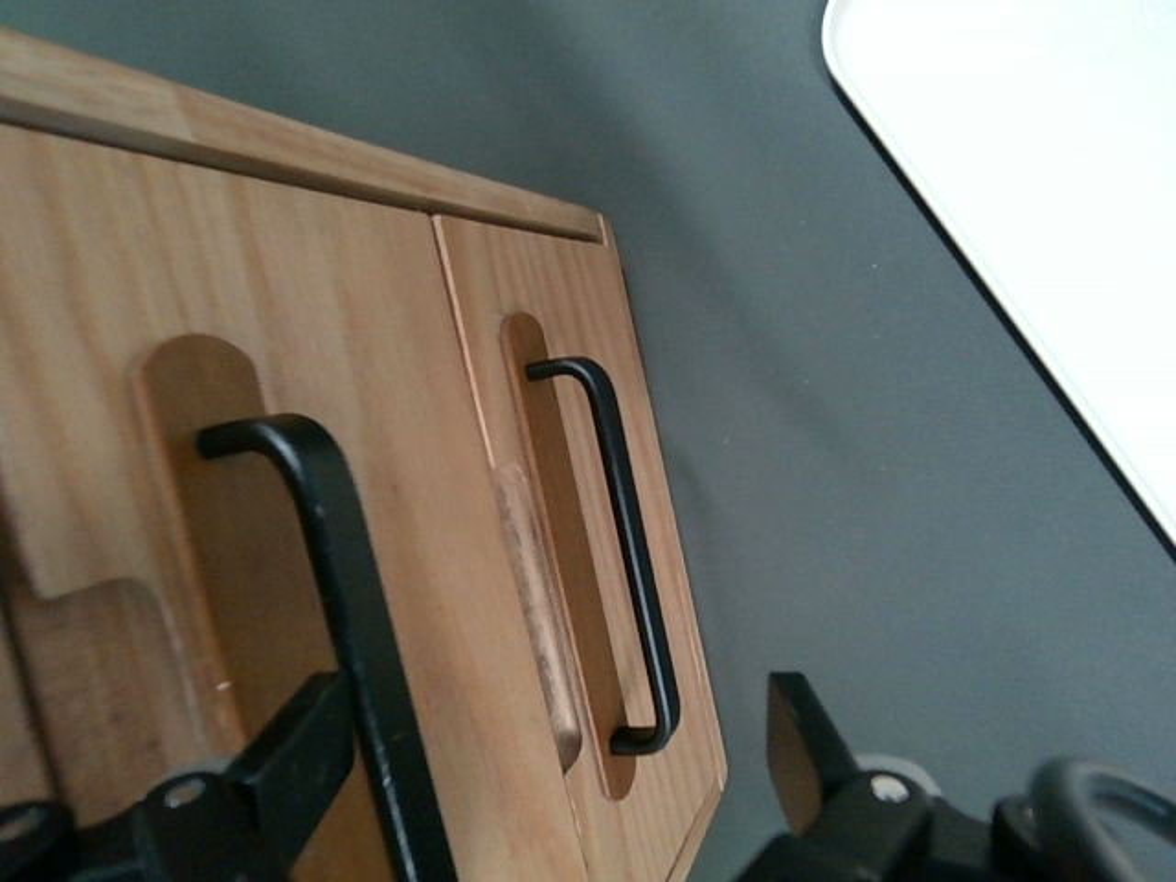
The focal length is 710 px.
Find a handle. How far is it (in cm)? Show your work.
Position in the image: (300, 449)
Opposite edges: (255, 419), (442, 821)
Apparent span = √((442 - 255)² + (821 - 419)²) = 443 px
Physical span ≈ 9.5 cm
Depth = focal length · physical span / apparent span = 710 · 9.5 / 443 = 15.2 cm
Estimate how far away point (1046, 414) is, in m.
0.327
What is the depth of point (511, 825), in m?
0.226
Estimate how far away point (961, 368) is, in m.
0.339
